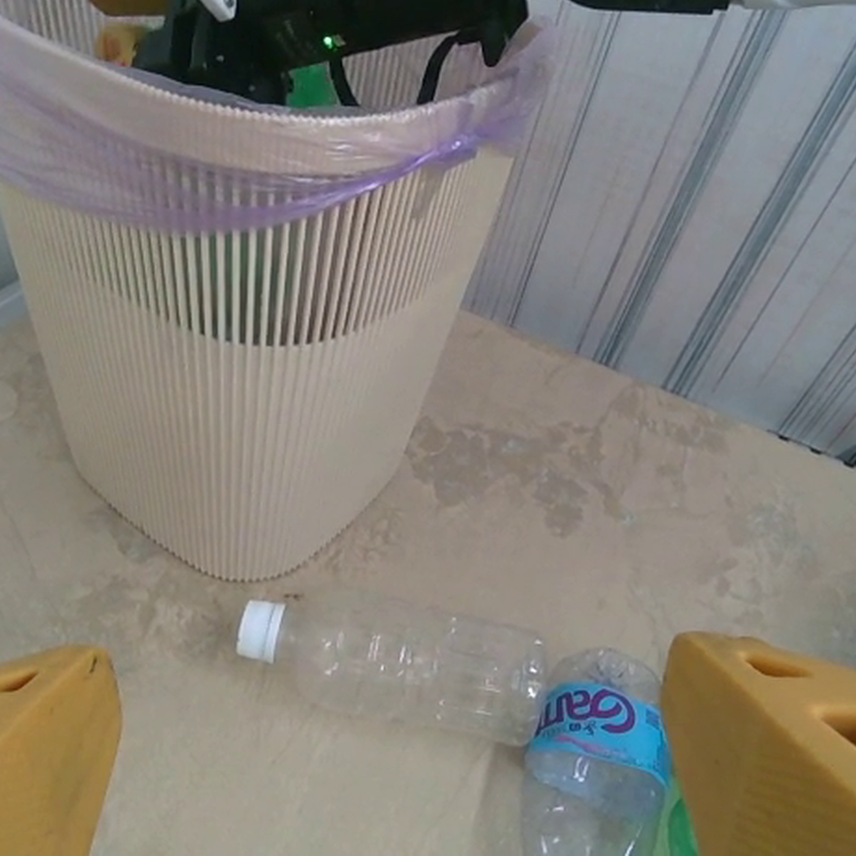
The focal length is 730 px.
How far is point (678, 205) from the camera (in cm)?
64.0
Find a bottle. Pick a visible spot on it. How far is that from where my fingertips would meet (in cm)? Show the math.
Where the fingertips would meet: pixel (383, 669), depth: about 9.4 cm
Bottle: pixel (361, 652), depth: about 37.9 cm
Forward = object depth - fingertip depth = 37.9 - 9.4 = 28.5 cm
Right of the fingertips: about -0.9 cm
Down from the fingertips: about 9.5 cm
Total distance = sqrt(forward^2 + right^2 + down^2) = sqrt(28.5^2 + (-0.9)^2 + 9.5^2) = 30.1 cm
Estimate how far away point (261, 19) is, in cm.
29.1
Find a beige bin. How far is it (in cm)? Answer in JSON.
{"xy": [242, 373], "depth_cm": 31.5}
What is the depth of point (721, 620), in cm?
48.7
